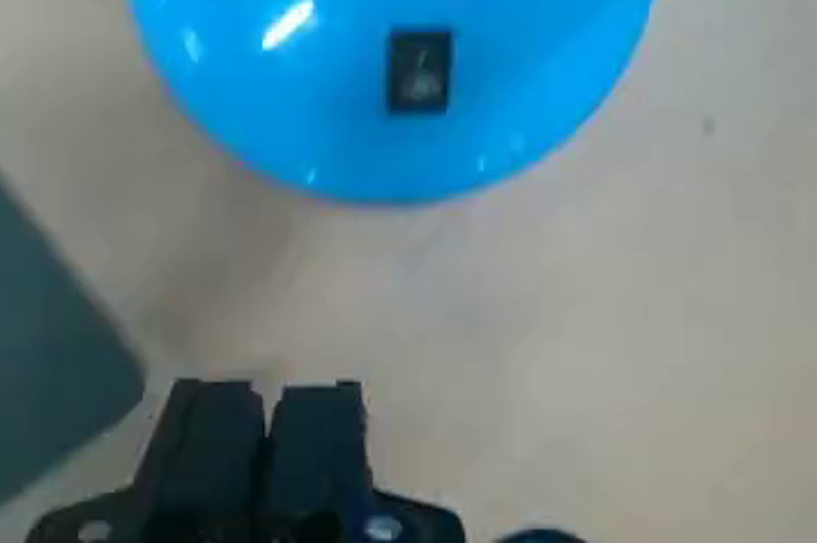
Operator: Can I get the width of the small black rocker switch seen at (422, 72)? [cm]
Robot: About 1.4 centimeters, judging by the image.
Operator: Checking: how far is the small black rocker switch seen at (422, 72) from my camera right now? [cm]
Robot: The camera is 19.5 centimeters from the small black rocker switch seen at (422, 72).
